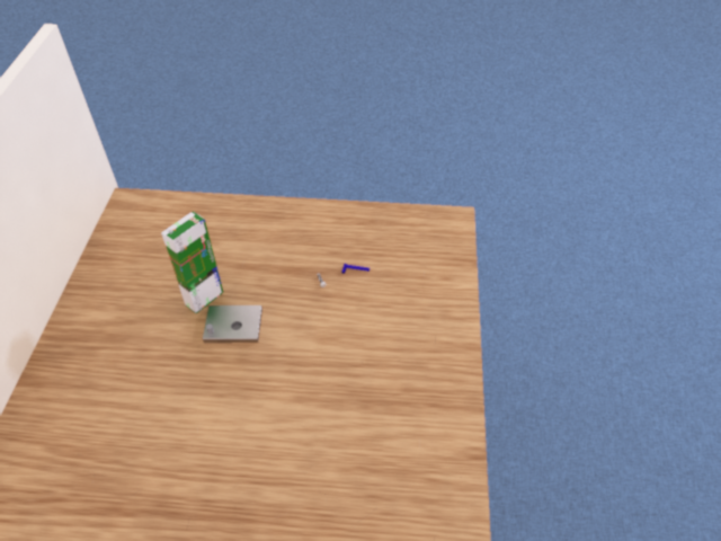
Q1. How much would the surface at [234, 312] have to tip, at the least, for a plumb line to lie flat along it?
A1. 90 deg.

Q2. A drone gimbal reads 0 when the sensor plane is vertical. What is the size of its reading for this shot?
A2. 49 deg.

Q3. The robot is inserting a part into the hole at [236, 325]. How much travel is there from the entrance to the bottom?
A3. 0.010 m.

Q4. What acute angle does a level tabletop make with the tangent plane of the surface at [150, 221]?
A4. 0 deg.

